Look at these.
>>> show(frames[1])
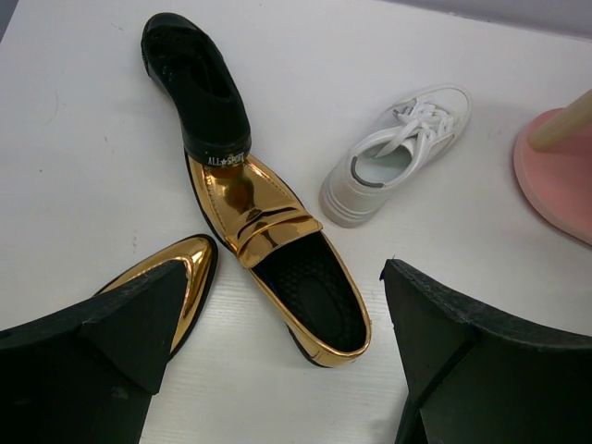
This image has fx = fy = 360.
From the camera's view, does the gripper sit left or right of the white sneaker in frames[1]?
Left.
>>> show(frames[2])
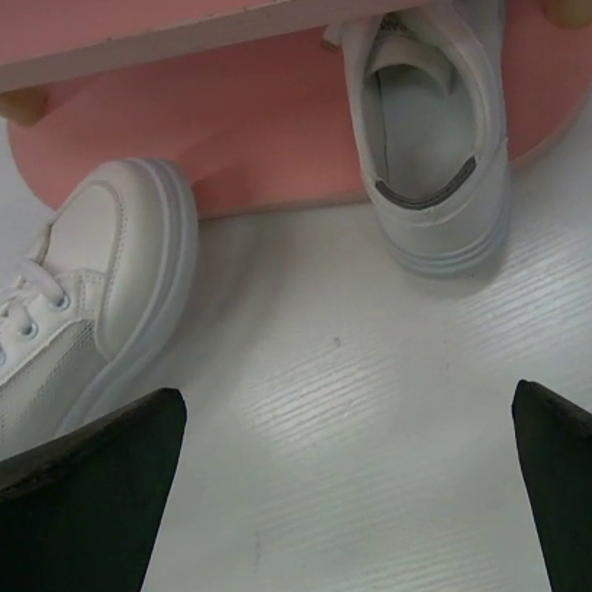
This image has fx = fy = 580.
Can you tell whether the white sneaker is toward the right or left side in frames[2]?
Left.
